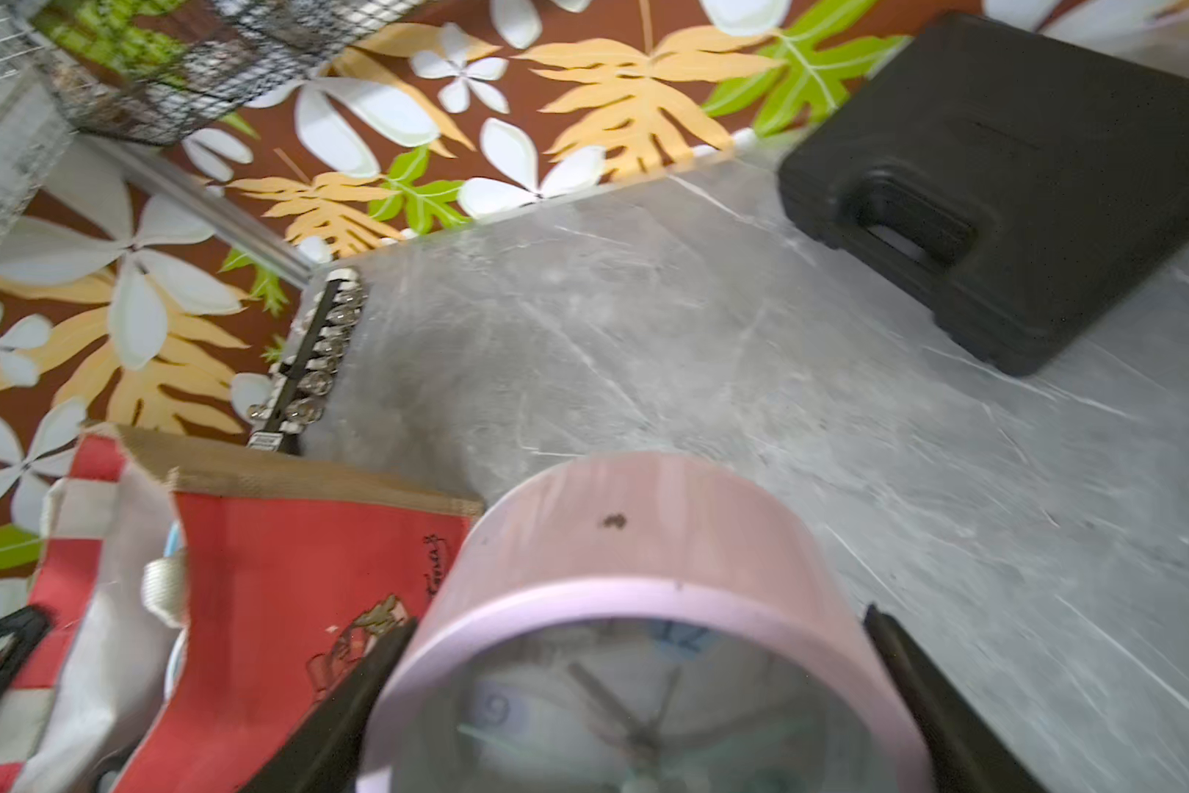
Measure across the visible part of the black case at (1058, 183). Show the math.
True span ≈ 23.5 cm
Edge pixels: (921, 34), (1144, 277)
Apparent span = √((1144 − 921)² + (277 − 34)²) = 330 px
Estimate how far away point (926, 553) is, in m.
0.321
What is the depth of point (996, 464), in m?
0.323
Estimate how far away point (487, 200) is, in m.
0.677
